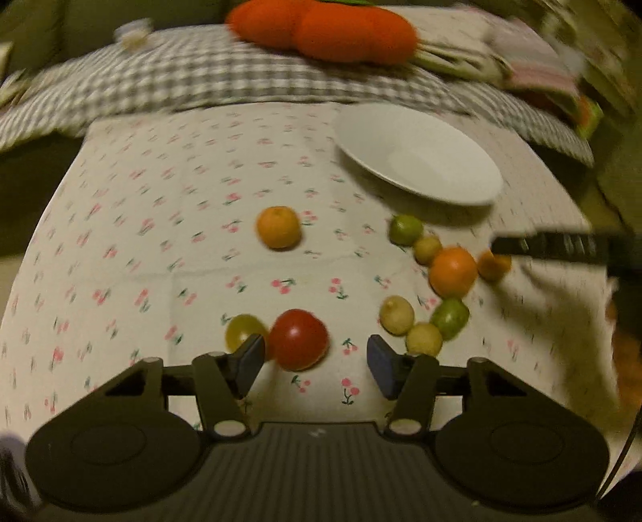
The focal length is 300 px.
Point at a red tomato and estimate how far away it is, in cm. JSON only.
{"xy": [297, 341], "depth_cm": 17.6}
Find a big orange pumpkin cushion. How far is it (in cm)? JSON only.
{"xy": [342, 33], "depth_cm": 35.0}
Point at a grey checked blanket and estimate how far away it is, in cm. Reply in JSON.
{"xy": [190, 68], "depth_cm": 35.3}
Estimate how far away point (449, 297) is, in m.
0.213
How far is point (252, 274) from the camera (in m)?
0.228
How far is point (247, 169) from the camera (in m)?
0.304
